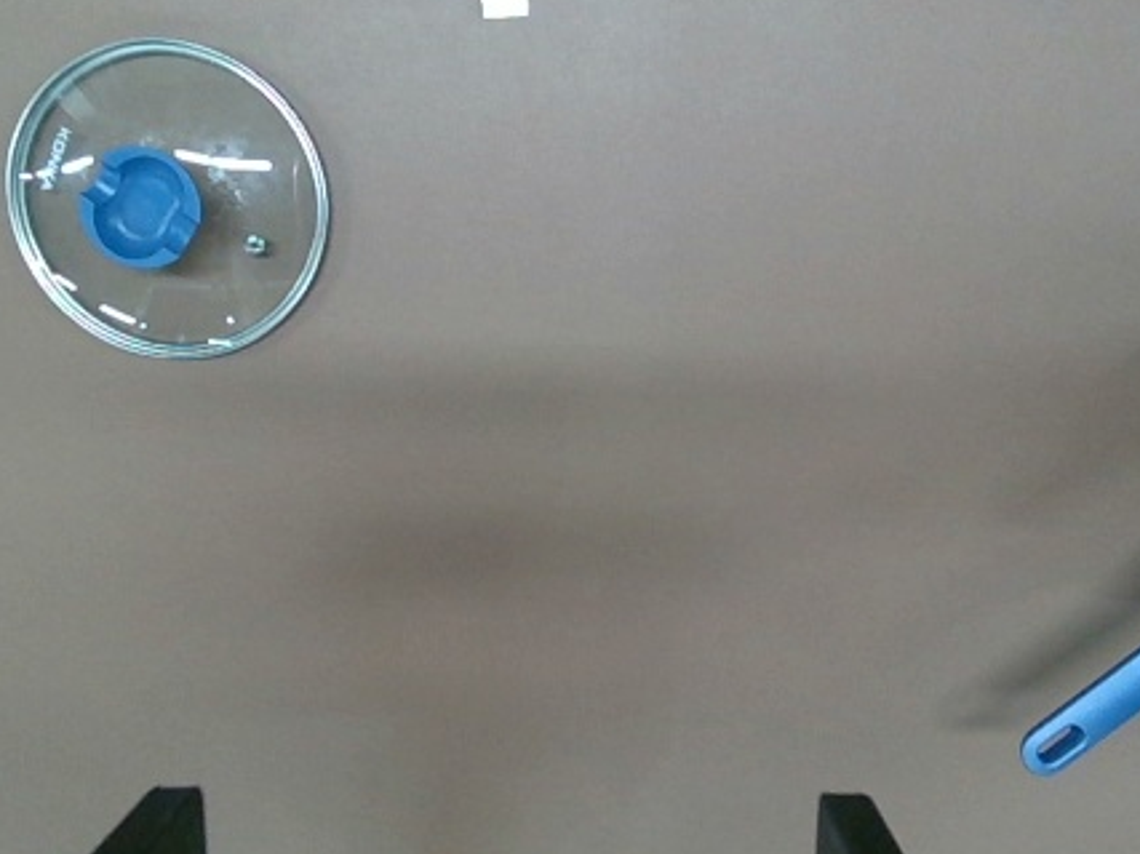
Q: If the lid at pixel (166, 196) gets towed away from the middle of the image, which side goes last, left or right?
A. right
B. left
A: A
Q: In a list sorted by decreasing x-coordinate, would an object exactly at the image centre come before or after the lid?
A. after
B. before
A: B
